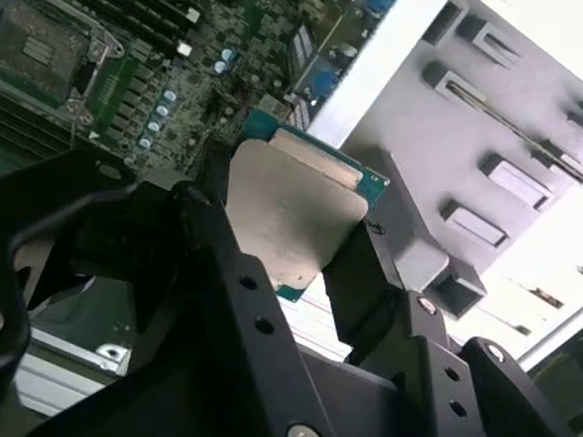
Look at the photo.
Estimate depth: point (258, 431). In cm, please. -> 6
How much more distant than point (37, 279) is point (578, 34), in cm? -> 27
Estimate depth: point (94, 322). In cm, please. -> 29
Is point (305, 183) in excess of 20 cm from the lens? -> No.
